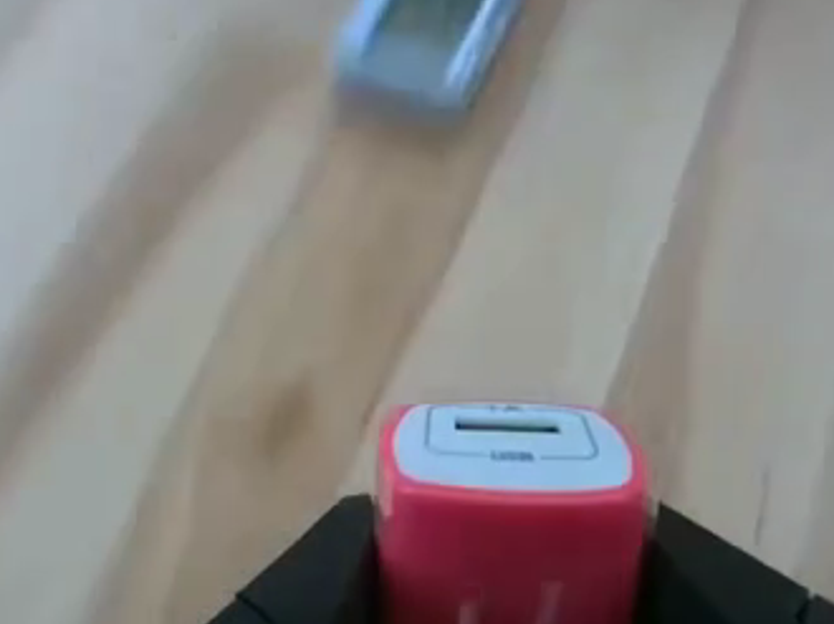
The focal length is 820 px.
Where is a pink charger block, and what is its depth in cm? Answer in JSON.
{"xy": [506, 569], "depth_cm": 8.3}
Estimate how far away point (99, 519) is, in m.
0.165
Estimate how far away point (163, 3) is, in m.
0.213
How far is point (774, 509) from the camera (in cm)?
16.4
